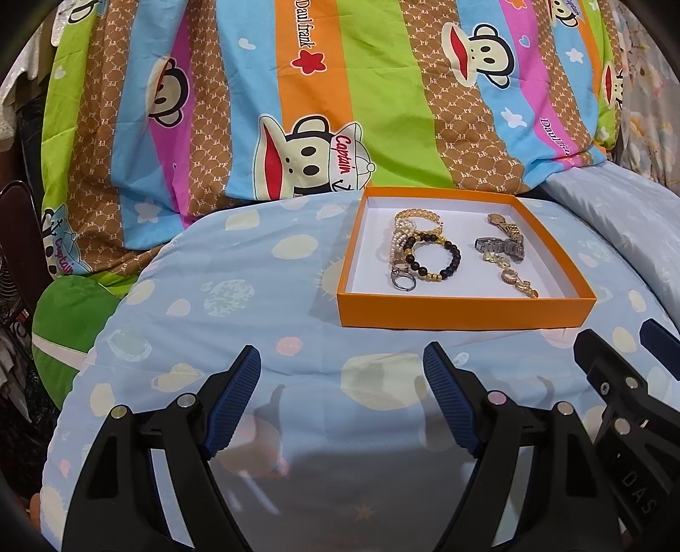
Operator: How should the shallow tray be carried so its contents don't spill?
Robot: Keep it level and upright.
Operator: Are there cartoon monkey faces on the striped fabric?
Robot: Yes, there are several.
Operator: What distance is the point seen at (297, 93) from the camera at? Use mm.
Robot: Approx. 386 millimeters.
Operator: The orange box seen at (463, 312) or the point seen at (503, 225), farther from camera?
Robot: The point seen at (503, 225).
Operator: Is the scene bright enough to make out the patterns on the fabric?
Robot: Yes, the lighting is good enough to see the fabric patterns clearly.
